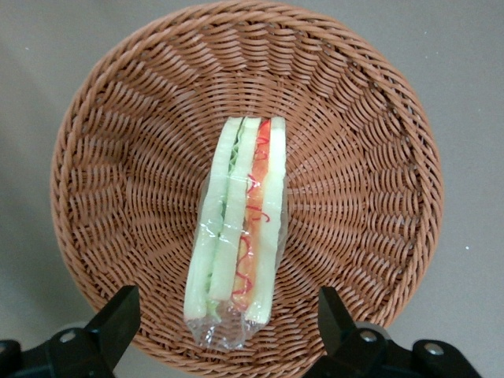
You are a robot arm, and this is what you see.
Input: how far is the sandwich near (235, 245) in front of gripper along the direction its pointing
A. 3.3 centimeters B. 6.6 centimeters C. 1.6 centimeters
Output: C
